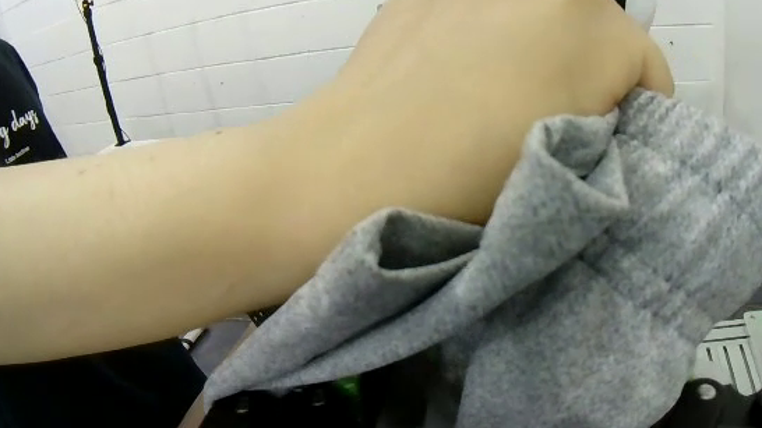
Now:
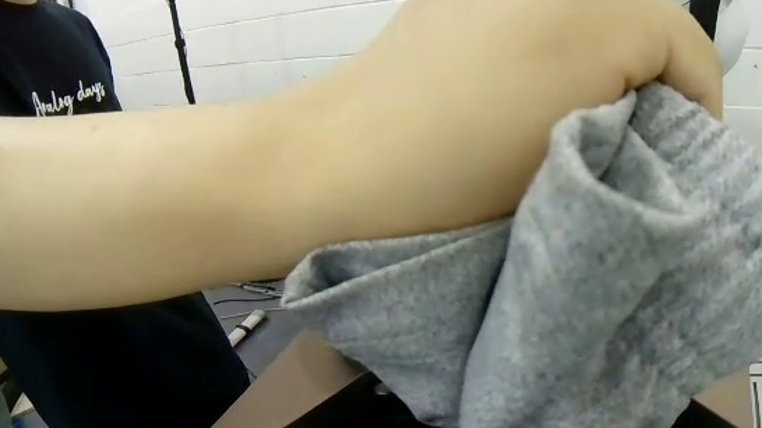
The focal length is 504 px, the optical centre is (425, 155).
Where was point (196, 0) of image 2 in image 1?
[111, 14]
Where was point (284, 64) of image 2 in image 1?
[201, 73]
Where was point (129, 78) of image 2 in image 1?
[49, 99]
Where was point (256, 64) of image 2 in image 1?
[174, 75]
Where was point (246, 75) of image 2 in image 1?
[165, 87]
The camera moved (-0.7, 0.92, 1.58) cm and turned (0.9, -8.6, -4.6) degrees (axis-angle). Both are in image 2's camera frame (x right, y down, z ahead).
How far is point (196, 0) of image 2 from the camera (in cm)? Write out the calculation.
Match in image 1: (111, 14)
Lens distortion: too large to triangulate
Depth ~ 214.1 cm
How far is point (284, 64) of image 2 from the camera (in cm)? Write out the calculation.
Match in image 1: (201, 73)
Lens distortion: too large to triangulate
Depth ~ 206.8 cm
